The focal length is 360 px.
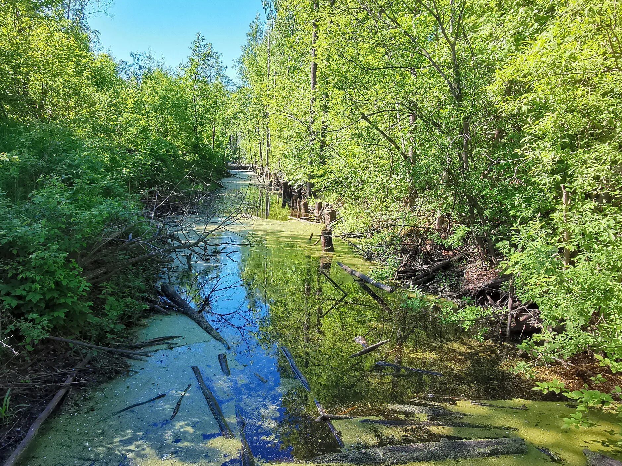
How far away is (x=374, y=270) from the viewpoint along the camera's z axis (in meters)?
6.69

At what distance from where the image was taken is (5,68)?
19.8ft

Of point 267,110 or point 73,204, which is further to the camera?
point 267,110

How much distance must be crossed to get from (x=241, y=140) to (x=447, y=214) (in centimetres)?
4652

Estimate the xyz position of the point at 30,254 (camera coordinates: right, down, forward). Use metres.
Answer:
(-2.63, 0.21, 3.14)

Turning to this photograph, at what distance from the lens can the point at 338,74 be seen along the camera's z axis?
30.5 feet

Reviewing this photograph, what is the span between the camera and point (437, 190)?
235 inches

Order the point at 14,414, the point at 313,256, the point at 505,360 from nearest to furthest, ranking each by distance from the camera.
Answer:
the point at 14,414 < the point at 505,360 < the point at 313,256

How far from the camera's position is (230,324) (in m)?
4.97

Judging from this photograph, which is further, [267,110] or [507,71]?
[267,110]

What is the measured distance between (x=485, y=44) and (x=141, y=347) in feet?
19.6

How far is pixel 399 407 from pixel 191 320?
2.95 metres

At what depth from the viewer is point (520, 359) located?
4.52 metres

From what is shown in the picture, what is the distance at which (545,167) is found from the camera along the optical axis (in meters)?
4.21

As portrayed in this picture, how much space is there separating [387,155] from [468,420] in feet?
15.7

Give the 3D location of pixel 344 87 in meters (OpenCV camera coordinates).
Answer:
(0.73, -3.38, 8.45)

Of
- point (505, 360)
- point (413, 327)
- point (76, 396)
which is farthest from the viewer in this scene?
point (413, 327)

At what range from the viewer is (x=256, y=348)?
171 inches

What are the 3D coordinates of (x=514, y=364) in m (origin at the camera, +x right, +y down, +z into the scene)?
(2.34, 1.54, 4.37)

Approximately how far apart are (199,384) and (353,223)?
503cm

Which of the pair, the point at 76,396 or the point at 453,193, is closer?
the point at 76,396

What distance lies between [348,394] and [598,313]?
8.69 ft

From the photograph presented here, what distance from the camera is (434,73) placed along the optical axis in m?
6.09
